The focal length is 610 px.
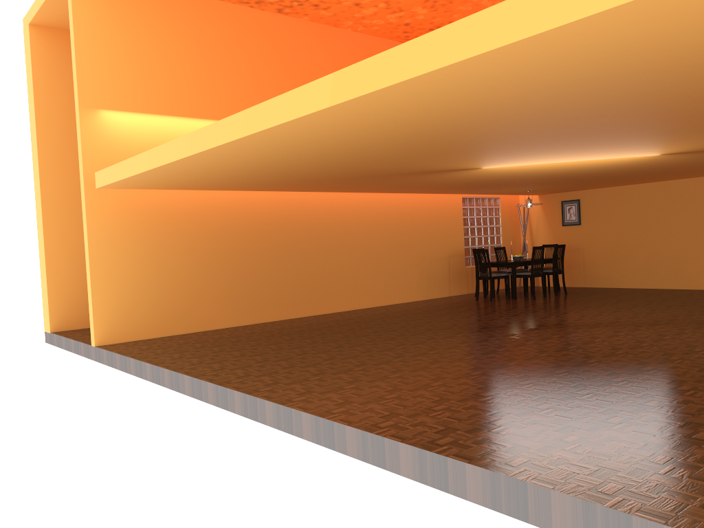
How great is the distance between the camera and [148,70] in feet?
23.7

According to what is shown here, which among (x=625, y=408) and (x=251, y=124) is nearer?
(x=625, y=408)

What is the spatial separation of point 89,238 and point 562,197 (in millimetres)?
8040

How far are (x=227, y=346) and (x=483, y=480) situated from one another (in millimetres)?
4114

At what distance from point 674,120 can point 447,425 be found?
8.97 ft

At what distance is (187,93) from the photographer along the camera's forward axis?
24.7 feet

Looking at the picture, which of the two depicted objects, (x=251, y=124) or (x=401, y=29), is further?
(x=401, y=29)

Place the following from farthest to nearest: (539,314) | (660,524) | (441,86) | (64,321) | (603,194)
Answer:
(603,194)
(64,321)
(539,314)
(441,86)
(660,524)

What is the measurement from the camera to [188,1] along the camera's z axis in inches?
297

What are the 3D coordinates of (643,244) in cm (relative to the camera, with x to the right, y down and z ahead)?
(477, -32, 997)

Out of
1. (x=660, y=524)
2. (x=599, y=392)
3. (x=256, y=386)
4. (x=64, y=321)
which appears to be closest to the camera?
(x=660, y=524)

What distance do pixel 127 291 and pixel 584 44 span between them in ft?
19.4

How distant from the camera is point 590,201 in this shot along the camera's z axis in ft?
34.9

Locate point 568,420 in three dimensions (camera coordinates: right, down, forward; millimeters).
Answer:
(1130, 815, 3177)

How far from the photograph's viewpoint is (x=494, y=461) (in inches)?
104

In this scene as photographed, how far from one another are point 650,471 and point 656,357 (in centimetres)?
245

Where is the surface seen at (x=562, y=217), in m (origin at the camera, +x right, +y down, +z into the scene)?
(3.81, -0.84, 11.07)

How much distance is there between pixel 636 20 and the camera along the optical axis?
2.16 meters

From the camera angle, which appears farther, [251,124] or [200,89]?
[200,89]

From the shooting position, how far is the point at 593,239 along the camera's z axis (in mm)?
10640

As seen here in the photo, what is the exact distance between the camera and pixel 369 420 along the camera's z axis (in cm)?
337

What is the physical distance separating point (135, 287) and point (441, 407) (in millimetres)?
4693

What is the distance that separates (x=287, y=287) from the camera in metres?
8.42
